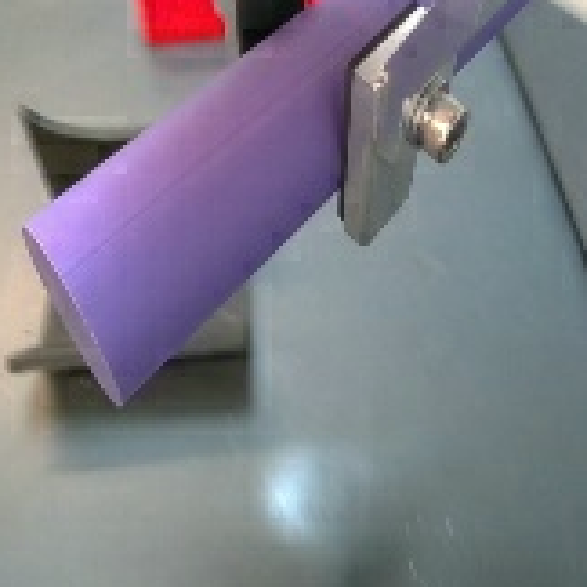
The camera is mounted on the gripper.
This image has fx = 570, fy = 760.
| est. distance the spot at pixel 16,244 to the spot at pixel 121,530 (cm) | 17.0 |
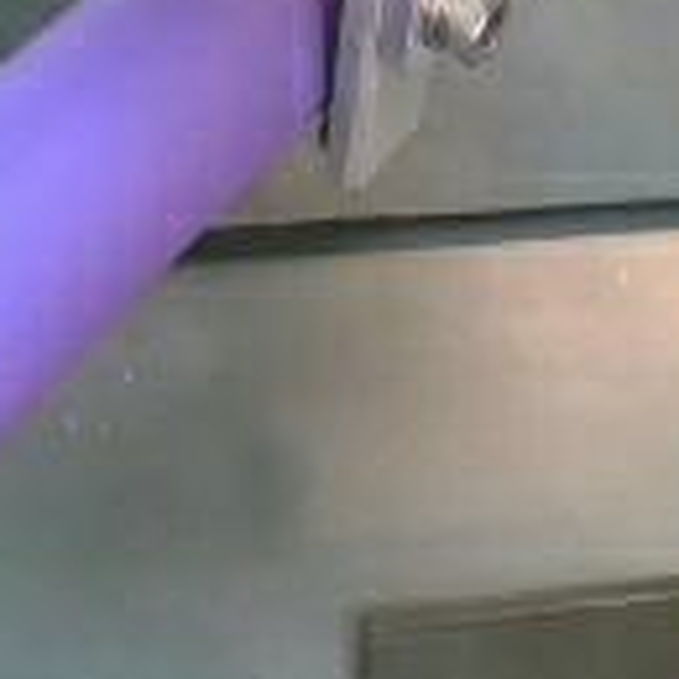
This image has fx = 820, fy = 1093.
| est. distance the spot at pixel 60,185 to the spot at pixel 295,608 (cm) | 19.6 |
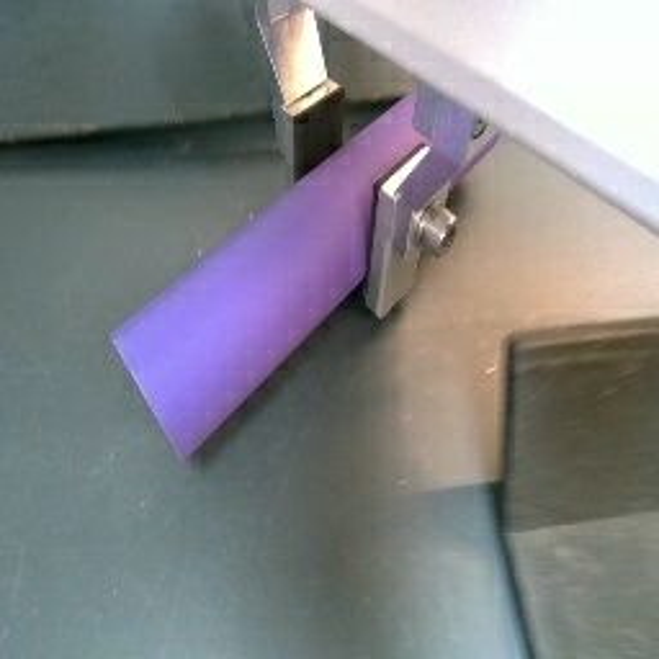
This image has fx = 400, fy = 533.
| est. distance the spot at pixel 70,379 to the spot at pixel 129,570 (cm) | 5.7 |
